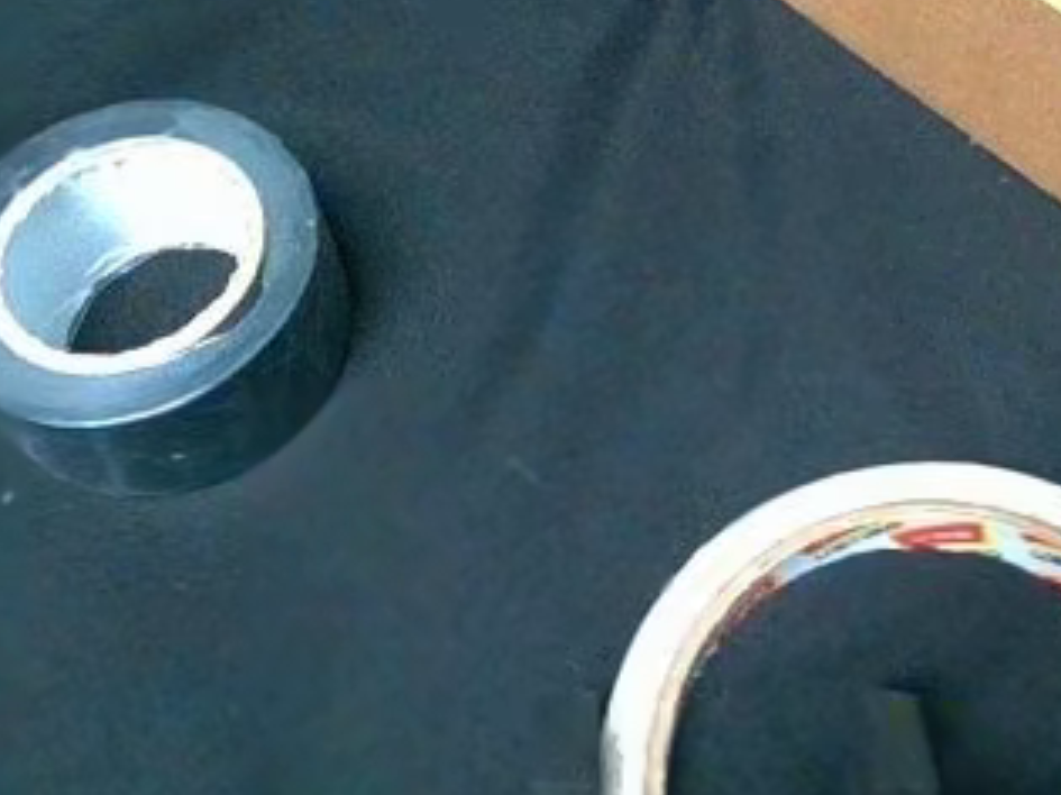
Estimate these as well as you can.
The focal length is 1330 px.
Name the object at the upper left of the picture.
a roll of dark tape
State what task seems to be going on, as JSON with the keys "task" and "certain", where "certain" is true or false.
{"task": "possibly picking up or sorting rolls of tape", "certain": false}
Find the depth of the silver tape seen at (x=173, y=422).
Approx. 18.7 cm.
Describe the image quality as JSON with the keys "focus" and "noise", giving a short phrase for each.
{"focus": "soft, lacking fine detail", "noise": "visible grain and compression artifacts"}
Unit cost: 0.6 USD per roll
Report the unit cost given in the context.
0.6 USD per roll
Confirm or deny: the silver tape seen at (x=173, y=422) is wider than 10 cm.
No.
